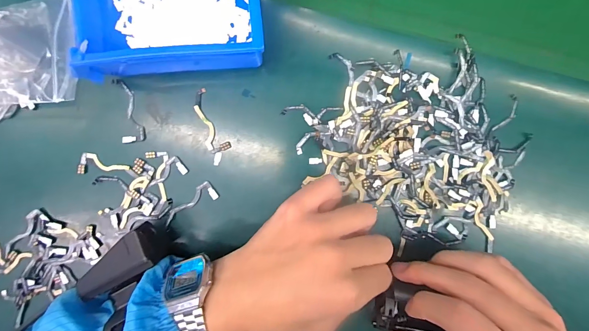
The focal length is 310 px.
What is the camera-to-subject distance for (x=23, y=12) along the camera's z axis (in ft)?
0.811

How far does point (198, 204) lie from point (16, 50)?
0.195 m

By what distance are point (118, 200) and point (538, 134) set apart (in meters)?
0.355

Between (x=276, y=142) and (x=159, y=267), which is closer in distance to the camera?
(x=159, y=267)

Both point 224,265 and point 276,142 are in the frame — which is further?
point 276,142

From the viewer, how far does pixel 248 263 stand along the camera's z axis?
0.685 feet

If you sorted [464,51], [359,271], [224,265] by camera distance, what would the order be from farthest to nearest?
[464,51] → [224,265] → [359,271]

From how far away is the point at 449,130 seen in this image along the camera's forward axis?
25.5 cm

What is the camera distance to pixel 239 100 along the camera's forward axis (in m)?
0.257

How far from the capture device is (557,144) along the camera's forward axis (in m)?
0.259

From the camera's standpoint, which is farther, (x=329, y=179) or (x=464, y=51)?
(x=464, y=51)

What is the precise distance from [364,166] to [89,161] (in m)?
0.230

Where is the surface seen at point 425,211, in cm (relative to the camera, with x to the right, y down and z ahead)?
(11.0, 3.9, 25.9)

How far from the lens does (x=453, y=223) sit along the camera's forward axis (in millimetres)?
261

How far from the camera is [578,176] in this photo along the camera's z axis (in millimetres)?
264

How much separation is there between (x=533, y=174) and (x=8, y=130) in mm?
443

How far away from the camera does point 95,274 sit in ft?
0.754

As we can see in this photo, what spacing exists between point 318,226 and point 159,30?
0.202 metres

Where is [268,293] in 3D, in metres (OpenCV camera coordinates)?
(-0.017, 0.082, 0.197)

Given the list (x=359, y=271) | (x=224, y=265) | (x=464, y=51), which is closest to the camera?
(x=359, y=271)

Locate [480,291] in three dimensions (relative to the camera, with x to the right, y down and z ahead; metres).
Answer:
(0.118, 0.080, 0.196)

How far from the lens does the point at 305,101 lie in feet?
0.839

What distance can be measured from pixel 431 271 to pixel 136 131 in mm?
254
